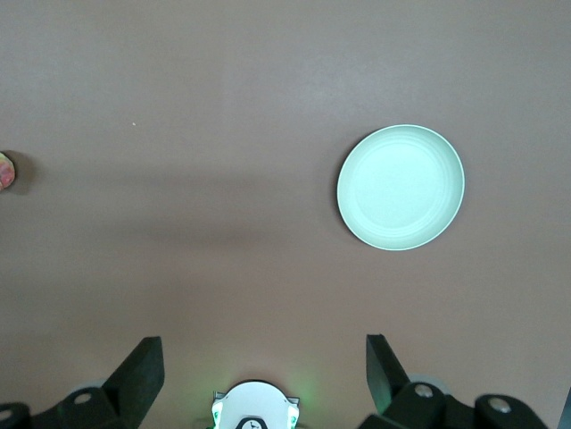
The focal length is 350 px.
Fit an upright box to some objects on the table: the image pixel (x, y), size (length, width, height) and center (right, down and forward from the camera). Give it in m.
- mint green plate: [401, 187]; [0.218, 0.216, 0.019]; [0.203, -0.045, 0.614] m

